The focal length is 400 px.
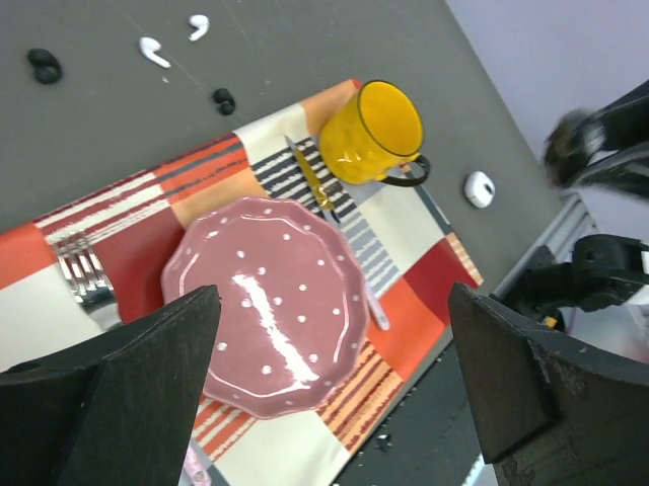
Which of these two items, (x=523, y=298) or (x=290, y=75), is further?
(x=523, y=298)

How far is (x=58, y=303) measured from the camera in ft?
0.918

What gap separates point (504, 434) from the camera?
0.328 feet

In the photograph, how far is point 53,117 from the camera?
1.038ft

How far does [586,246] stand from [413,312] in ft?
0.821

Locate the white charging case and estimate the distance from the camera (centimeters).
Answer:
[479, 188], 57.6 centimeters

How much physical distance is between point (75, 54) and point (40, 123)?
0.076m

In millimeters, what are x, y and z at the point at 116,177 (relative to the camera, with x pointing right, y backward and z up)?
(-179, -330, 55)

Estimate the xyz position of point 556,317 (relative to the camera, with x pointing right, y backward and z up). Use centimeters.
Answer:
(36.1, -62.6, -11.8)

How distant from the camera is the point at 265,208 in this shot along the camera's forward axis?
376 millimetres

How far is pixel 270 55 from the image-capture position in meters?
0.460

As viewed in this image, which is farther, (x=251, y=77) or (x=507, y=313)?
(x=251, y=77)

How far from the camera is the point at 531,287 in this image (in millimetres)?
573

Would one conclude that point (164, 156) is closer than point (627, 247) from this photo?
Yes

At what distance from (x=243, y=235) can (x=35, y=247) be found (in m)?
0.156

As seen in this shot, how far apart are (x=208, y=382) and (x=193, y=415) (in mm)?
195

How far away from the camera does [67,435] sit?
2.64 inches

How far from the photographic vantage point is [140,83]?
36.5 centimetres
